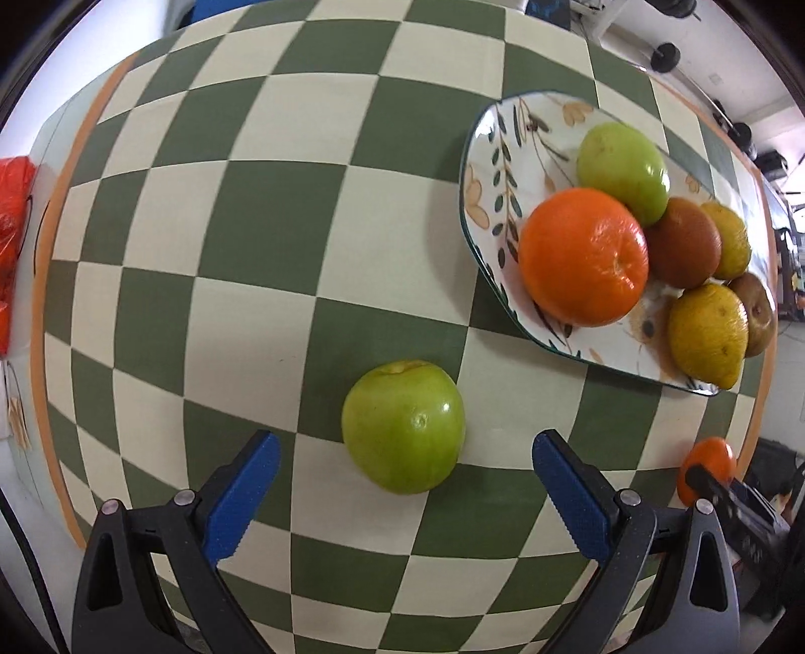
The large orange and the flower-patterned oval ceramic plate: which is further from the camera? The flower-patterned oval ceramic plate
The green-and-cream chequered worktop and the round green apple: which is further from the camera? The green-and-cream chequered worktop
Any idea how wide the round green apple is? Answer in m. Roughly 0.050 m
